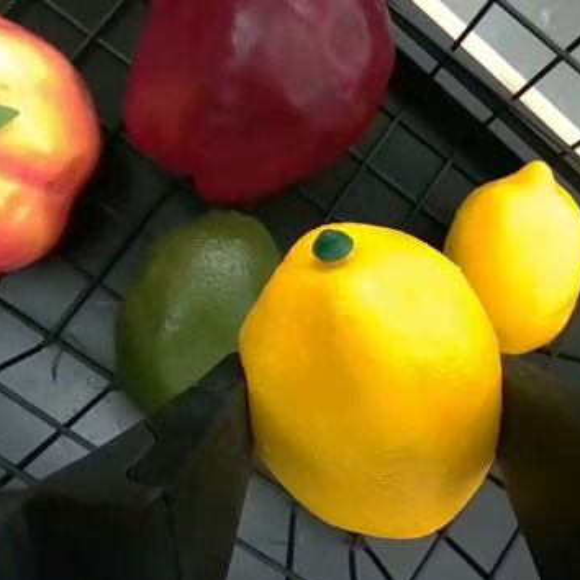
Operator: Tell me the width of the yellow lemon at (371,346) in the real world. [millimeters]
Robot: about 44 millimeters
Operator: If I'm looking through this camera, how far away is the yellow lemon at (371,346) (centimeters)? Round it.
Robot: about 9 centimeters
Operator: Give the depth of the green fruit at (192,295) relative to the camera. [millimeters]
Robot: about 170 millimeters
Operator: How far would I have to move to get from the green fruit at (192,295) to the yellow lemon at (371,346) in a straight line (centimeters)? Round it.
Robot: about 10 centimeters
